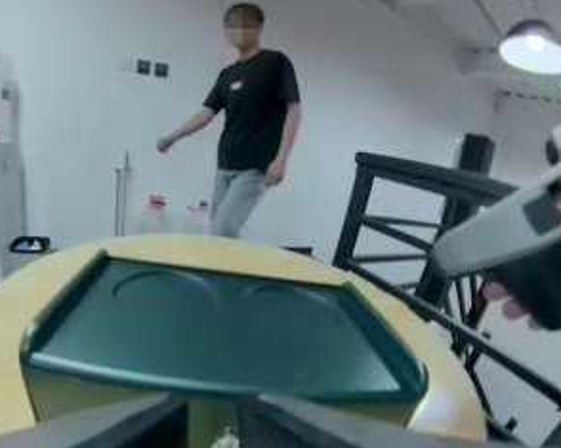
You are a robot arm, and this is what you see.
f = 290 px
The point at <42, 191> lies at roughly 137 cm from the camera.
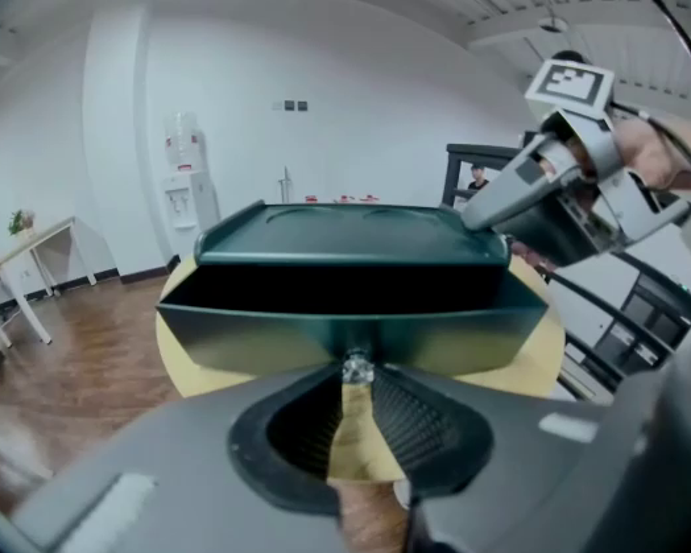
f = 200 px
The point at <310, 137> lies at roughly 156 cm from the camera.
